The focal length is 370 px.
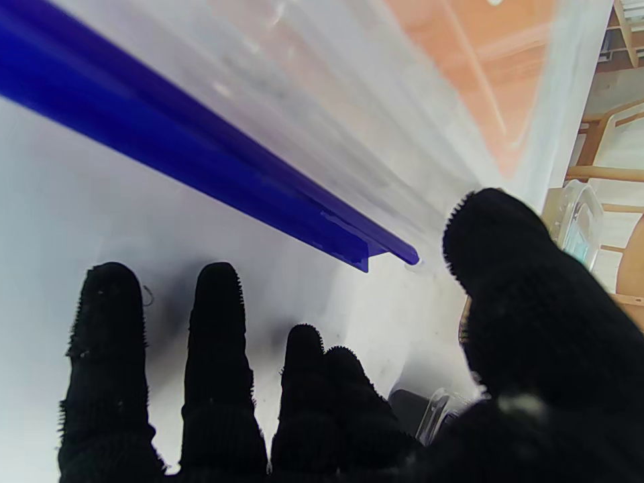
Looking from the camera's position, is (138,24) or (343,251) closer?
(138,24)

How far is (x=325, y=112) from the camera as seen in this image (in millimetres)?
168

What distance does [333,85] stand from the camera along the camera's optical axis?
169 millimetres

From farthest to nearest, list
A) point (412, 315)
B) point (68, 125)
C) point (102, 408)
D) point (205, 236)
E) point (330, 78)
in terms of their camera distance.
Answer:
point (412, 315) → point (330, 78) → point (205, 236) → point (68, 125) → point (102, 408)

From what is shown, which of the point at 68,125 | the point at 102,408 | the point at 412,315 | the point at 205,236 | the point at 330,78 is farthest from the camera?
the point at 412,315

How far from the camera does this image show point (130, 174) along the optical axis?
0.117 meters

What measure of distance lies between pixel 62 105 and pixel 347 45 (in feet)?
0.398

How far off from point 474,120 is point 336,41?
0.146 meters

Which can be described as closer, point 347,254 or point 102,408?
point 102,408

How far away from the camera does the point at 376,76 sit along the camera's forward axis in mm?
187

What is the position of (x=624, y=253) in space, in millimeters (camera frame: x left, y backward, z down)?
(-379, -465, 15)

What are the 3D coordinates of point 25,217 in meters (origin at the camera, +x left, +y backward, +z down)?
(0.083, -0.099, -0.007)

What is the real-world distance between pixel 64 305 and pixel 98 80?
0.067m

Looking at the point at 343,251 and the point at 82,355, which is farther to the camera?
the point at 343,251

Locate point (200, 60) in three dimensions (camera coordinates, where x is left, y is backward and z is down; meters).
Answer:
(0.042, -0.125, -0.062)

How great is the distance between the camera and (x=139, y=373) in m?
0.095

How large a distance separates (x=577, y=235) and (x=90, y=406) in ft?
1.154

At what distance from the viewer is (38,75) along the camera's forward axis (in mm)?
96

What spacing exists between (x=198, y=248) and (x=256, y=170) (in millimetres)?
39

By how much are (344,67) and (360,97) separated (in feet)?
0.055

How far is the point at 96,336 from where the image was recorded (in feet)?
0.309

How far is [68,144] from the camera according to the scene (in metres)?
0.104

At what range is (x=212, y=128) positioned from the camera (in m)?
0.131
